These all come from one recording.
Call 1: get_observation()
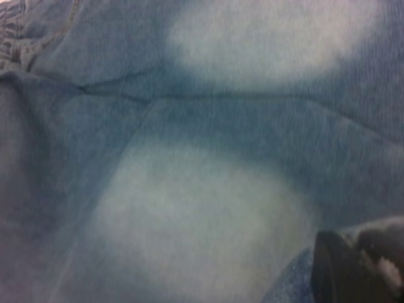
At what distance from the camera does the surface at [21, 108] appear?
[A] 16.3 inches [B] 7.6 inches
A
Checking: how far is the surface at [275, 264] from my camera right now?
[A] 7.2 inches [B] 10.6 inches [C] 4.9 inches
B
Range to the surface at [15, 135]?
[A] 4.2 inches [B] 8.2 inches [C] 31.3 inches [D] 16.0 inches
D
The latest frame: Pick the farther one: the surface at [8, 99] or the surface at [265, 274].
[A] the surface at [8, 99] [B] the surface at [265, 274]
A
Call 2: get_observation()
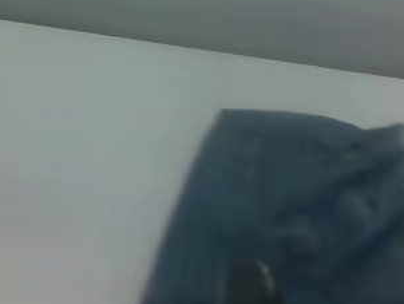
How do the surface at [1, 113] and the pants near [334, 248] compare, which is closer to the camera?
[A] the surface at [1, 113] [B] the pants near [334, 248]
B
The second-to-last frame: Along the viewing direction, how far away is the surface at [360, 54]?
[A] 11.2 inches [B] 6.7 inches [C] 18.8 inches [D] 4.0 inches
A
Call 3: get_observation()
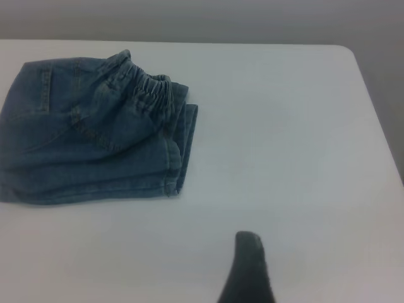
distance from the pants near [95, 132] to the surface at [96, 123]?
0.5 inches
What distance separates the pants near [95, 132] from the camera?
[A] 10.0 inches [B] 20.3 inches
B
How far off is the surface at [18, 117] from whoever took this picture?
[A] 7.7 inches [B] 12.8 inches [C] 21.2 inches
C
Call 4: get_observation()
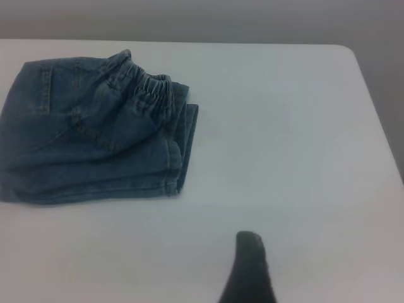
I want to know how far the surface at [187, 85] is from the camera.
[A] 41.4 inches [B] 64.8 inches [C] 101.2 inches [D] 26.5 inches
D
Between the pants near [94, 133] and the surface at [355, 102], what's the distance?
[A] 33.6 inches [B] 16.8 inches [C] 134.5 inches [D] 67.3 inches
B
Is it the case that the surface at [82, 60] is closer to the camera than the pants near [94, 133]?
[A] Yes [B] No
B
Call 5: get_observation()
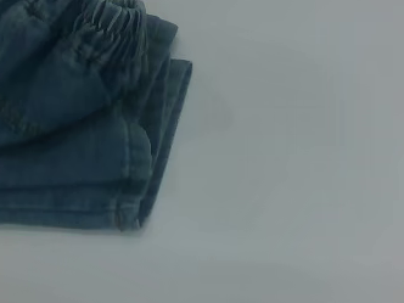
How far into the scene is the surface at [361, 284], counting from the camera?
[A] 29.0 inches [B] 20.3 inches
B
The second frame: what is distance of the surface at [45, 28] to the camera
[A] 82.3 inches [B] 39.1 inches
B
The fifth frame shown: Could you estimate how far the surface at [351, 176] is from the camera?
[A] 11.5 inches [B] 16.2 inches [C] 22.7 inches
C
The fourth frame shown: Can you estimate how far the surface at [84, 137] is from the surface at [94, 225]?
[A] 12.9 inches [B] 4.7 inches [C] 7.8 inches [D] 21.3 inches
B
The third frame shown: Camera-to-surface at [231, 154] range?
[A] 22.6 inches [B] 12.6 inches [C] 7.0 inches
A
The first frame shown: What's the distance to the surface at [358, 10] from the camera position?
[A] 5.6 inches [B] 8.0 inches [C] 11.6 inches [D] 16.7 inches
C
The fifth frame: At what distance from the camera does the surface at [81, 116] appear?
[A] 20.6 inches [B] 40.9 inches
A
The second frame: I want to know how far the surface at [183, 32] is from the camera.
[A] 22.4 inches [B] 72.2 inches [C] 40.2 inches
C
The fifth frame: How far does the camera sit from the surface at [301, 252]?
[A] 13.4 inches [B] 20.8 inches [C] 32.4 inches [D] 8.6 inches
B
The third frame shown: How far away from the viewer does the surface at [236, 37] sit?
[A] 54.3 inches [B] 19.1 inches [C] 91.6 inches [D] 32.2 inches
D
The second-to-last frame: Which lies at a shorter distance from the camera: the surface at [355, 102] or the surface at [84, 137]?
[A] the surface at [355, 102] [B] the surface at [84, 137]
B
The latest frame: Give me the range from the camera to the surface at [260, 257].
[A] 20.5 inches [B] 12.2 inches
A
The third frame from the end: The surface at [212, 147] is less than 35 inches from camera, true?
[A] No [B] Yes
B
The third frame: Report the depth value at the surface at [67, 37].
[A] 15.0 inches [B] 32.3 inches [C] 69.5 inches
B
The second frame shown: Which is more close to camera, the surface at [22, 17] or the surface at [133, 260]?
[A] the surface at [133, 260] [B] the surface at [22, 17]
A
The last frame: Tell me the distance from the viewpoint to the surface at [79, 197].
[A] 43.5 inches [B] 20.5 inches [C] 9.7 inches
B
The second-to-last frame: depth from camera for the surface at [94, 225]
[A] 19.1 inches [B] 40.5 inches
A
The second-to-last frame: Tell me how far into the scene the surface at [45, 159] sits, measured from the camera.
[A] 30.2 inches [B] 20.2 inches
B
